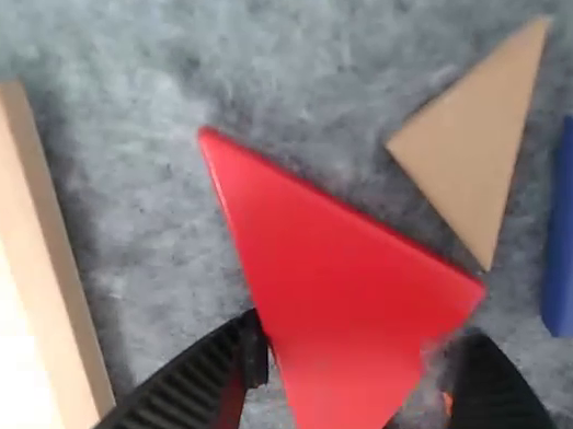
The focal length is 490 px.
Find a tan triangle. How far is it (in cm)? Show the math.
Pixel: (478, 162)
Opposite edges: (410, 117), (519, 145)
Size in pixels = √((519 - 410)² + (145 - 117)²) = 113 px
Real size ≈ 2.1 cm
Distance = focal length · real size / size in pixels = 490 · 2.1 / 113 = 9.1 cm
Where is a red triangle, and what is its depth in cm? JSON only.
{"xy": [340, 292], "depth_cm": 10.5}
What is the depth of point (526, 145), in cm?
10.0
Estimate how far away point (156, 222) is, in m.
0.11
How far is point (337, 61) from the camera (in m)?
0.10
